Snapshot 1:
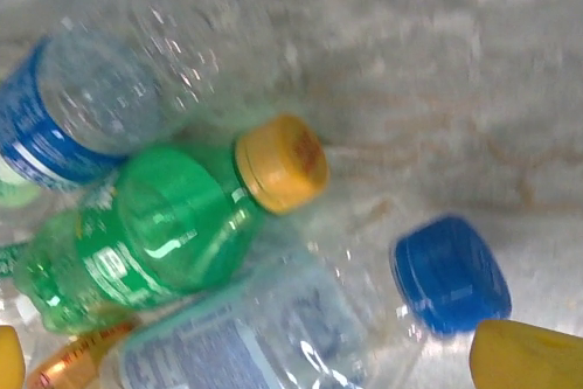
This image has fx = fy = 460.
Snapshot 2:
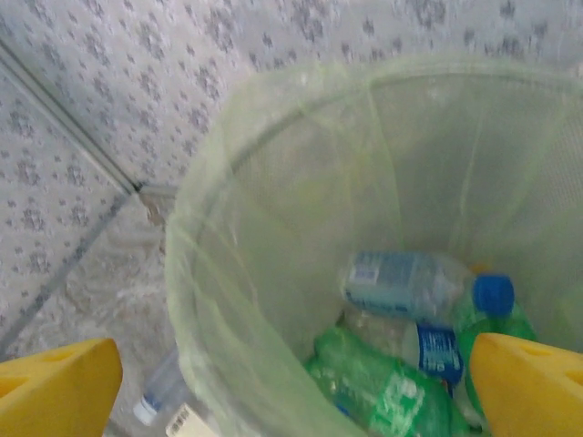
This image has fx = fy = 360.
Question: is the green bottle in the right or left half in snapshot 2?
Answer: right

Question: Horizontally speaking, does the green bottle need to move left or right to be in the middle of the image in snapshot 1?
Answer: right

